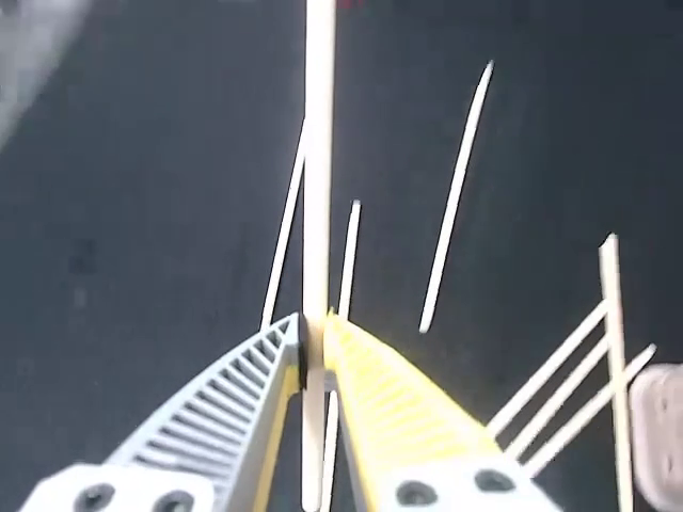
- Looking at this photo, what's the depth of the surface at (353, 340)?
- Around 0.122 meters
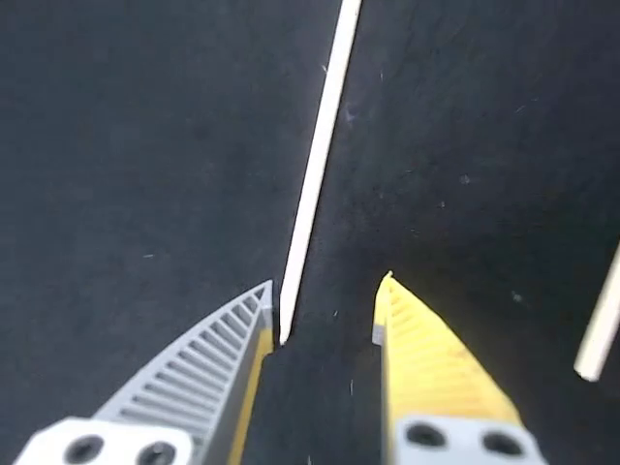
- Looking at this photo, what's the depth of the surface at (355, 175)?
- Around 0.155 meters
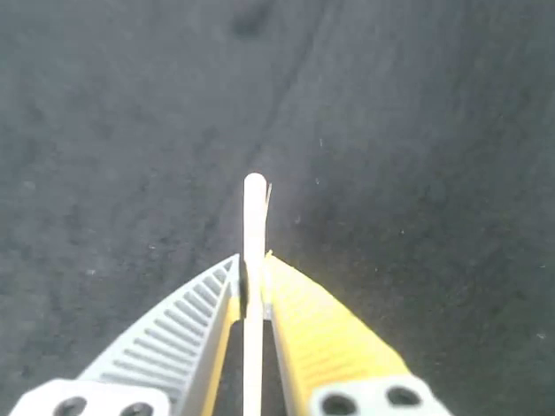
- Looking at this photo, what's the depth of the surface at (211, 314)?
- Around 0.102 meters
